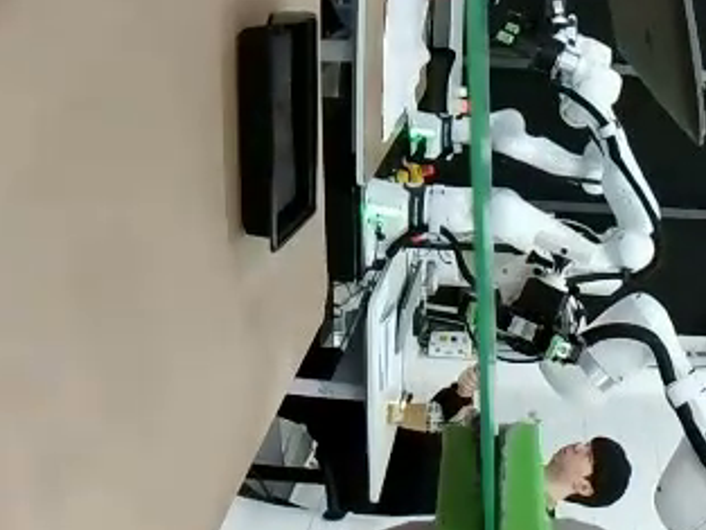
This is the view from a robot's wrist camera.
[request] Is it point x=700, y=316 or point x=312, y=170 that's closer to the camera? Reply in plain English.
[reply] Of point x=700, y=316 and point x=312, y=170, the one in front from the camera's view is point x=312, y=170.
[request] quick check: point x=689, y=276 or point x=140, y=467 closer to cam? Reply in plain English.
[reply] Of point x=140, y=467 and point x=689, y=276, the one nearer the lens is point x=140, y=467.
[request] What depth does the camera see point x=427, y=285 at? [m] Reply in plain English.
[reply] From the lens, point x=427, y=285 is about 2.94 meters away.
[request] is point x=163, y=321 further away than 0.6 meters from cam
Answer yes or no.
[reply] no
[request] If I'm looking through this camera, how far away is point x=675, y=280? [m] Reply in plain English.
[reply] Looking through the camera, point x=675, y=280 is about 4.86 meters away.
